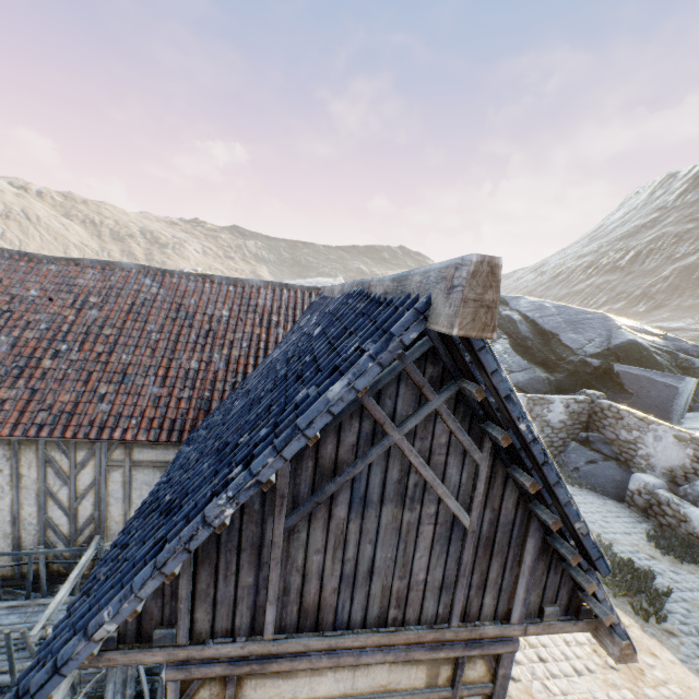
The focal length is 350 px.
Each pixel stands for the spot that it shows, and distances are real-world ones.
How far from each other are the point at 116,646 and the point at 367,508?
207cm

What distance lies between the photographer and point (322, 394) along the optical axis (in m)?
2.27

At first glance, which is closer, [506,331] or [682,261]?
[506,331]

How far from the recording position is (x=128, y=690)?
186 inches

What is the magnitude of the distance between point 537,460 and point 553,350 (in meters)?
18.3

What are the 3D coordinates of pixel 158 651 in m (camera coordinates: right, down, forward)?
(-1.43, 2.26, 2.62)

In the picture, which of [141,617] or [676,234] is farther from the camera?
[676,234]

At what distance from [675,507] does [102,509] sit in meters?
15.1

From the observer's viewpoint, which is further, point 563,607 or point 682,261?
point 682,261

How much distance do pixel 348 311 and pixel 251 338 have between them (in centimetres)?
475

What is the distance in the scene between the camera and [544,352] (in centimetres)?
1836

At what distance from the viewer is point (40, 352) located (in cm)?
675

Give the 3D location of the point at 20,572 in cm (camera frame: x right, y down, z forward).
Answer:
(-600, 407, 637)

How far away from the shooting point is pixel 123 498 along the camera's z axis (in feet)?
21.3

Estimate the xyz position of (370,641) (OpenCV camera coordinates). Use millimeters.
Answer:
(179, 2456, 2938)

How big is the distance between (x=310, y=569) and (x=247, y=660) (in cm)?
84

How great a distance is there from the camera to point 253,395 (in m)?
4.45

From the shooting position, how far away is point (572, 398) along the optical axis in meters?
14.0

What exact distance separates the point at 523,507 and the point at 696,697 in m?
6.76

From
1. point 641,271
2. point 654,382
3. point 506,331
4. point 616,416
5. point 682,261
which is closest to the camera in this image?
point 616,416

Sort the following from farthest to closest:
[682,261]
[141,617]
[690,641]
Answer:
[682,261], [690,641], [141,617]

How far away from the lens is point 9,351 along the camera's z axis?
21.9 feet

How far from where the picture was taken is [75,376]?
6.63 meters
